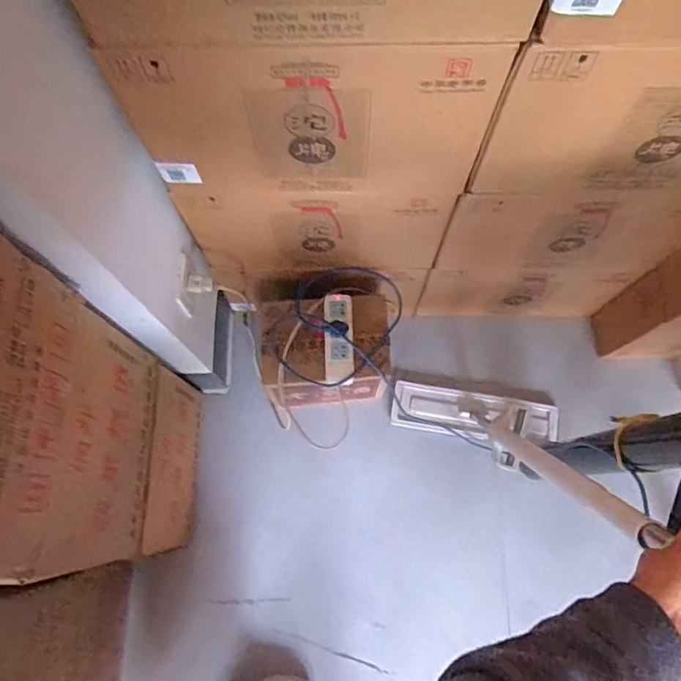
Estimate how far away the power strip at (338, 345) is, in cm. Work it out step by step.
Opposite edges: (337, 294), (340, 381)
Physical size ≈ 16.8 cm
Apparent size = √((340 − 337)² + (381 − 294)²) = 87 px
Focal length ≈ 530 px
Distance from the camera = focal length × physical size ÷ apparent size = 530 × 16.8 ÷ 87 = 102.3 cm
